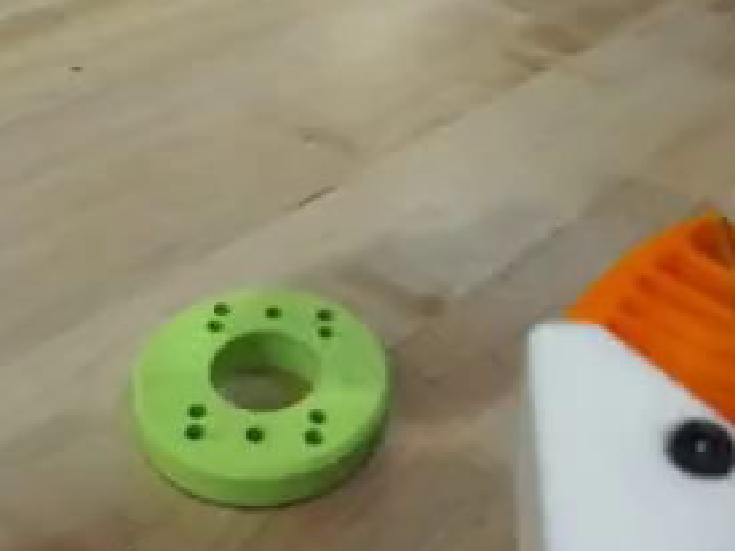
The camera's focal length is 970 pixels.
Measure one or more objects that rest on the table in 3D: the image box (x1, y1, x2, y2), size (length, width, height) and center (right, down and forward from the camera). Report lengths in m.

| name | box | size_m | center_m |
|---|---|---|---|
| green plastic ring | [131, 289, 390, 508] | [0.086, 0.081, 0.020] | [-0.036, 0.044, 0.354] |

